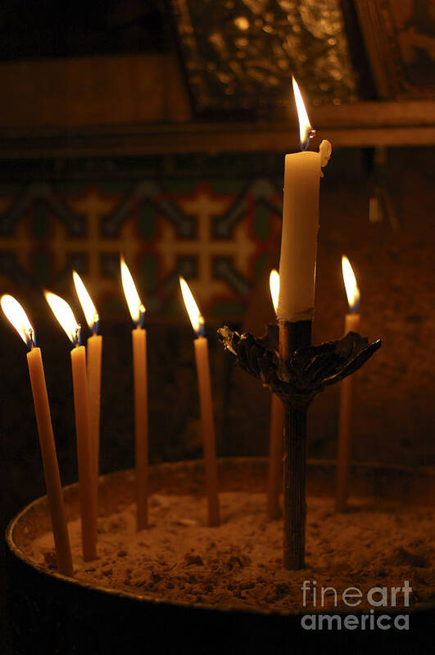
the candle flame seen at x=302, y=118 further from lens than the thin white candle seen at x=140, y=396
no
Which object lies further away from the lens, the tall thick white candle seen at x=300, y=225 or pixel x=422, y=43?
pixel x=422, y=43
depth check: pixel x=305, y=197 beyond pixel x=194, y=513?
no
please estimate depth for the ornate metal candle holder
54.0 cm
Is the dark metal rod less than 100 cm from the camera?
yes
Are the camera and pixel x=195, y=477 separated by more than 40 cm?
yes
